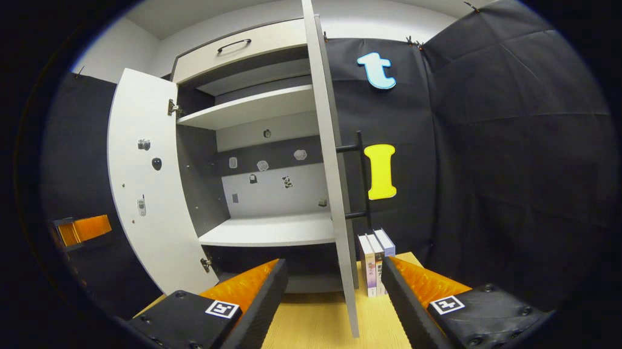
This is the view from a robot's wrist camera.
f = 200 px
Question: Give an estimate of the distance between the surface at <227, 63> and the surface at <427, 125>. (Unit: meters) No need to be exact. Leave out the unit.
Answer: 0.87

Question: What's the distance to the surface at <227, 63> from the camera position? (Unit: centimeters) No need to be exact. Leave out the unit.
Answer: 48

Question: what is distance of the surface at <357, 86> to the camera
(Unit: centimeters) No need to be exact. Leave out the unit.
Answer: 76

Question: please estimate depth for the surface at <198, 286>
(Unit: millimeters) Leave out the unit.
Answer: 449

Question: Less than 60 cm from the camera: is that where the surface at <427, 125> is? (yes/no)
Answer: no

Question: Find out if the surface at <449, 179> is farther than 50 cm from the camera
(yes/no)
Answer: yes

